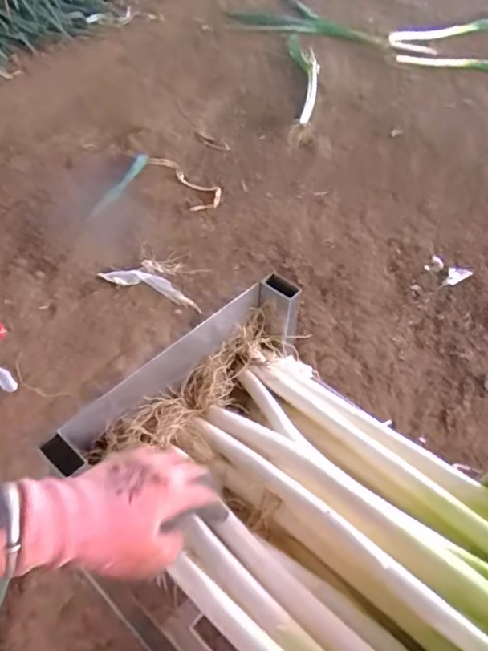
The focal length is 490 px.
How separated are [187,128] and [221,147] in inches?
3.88

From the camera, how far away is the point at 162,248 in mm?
1027

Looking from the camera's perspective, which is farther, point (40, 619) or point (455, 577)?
point (40, 619)

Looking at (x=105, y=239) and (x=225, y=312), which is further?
(x=105, y=239)

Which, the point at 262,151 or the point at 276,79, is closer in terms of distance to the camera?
the point at 262,151

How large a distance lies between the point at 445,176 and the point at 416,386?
0.64 m

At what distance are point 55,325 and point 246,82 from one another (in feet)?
3.29

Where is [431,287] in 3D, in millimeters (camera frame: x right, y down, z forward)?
(387, -79, 1008)

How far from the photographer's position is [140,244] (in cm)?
102.8

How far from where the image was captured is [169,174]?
118.8 centimetres

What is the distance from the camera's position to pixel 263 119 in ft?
4.42

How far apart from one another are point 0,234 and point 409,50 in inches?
56.60

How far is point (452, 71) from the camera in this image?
1.58m

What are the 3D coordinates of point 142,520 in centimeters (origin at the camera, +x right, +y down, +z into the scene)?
(-6.6, 12.6, 31.5)

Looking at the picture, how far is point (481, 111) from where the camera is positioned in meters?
1.40

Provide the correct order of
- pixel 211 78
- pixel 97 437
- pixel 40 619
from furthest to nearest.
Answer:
pixel 211 78, pixel 40 619, pixel 97 437

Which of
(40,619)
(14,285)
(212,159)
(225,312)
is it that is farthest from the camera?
(212,159)

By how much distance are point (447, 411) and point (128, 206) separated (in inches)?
31.20

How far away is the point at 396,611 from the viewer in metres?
0.36

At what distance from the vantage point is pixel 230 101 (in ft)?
4.58

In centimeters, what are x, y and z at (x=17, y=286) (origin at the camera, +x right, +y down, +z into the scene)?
(-44.8, -7.7, 96.4)

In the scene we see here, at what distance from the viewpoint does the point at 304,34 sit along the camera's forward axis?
1.60m

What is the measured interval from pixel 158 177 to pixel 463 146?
810 mm
